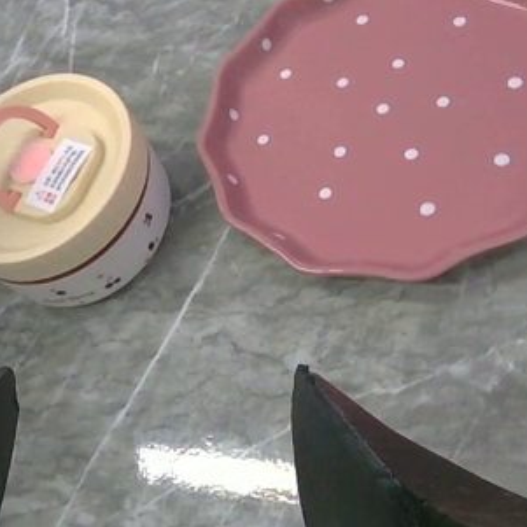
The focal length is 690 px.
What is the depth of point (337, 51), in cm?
38.2
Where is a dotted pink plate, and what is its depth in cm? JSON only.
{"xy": [408, 116], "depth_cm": 35.0}
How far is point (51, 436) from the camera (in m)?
0.366
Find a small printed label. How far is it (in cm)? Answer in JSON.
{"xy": [46, 195], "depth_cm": 34.4}
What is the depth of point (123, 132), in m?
0.343
